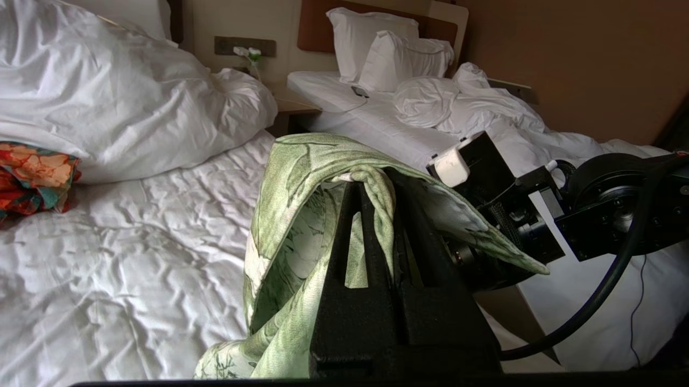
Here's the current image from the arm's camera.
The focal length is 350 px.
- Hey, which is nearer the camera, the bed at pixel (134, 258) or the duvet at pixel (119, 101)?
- the bed
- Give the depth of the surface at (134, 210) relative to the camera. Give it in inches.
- 30.2in
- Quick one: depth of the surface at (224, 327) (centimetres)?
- 56.3cm
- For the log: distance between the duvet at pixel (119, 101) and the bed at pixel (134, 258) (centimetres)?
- 39.4cm
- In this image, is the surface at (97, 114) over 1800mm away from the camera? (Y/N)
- N
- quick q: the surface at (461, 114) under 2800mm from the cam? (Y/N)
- Y
